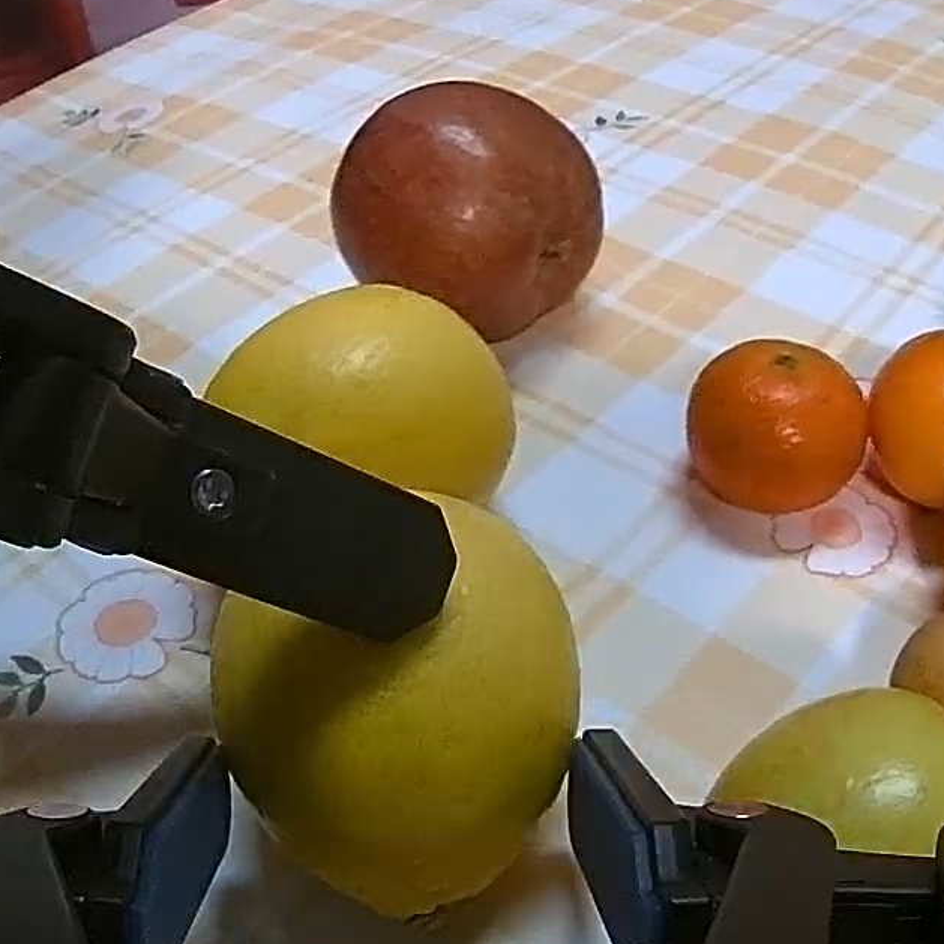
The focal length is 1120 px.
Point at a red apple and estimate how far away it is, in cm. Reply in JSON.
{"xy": [462, 191], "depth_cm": 24.1}
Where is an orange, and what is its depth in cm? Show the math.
Pixel: (779, 414)
Edge pixels: (776, 341), (776, 512)
Size in pixels = 512 - 341 = 171 px
True size: about 3.4 cm
Depth = focal length * true size / size in pixels = 1120 * 3.4 / 171 = 22.3 cm
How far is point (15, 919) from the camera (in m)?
0.077
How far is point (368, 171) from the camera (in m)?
0.250
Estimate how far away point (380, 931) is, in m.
0.172
